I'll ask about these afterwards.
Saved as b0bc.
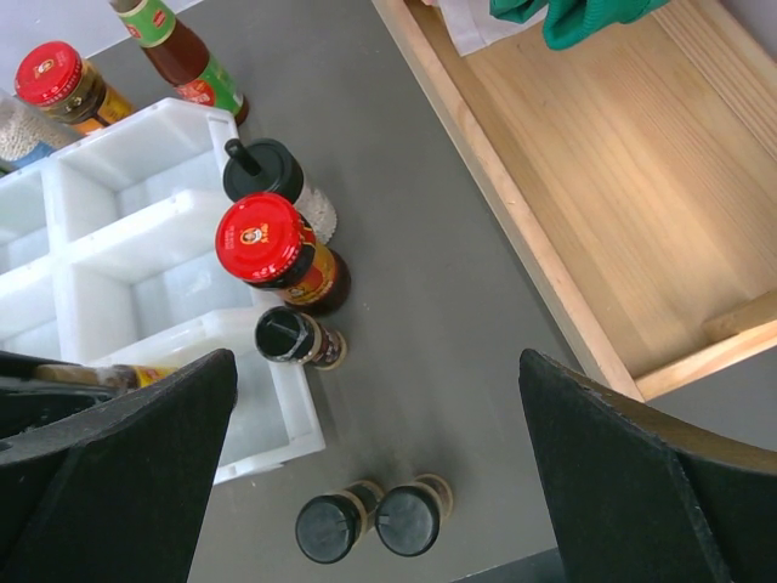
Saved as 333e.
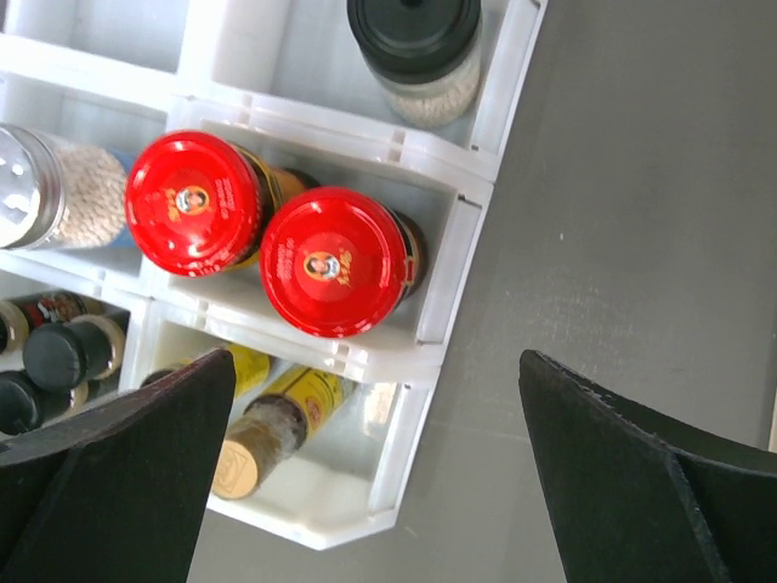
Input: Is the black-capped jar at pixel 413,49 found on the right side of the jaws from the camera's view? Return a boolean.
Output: true
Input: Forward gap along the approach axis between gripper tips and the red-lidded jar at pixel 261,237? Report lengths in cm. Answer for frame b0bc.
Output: 16 cm ahead.
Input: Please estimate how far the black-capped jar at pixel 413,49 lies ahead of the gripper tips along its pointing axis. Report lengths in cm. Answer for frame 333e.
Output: 14 cm or so.
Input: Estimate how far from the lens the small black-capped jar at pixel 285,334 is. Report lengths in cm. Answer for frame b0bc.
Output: It's roughly 34 cm from the lens.
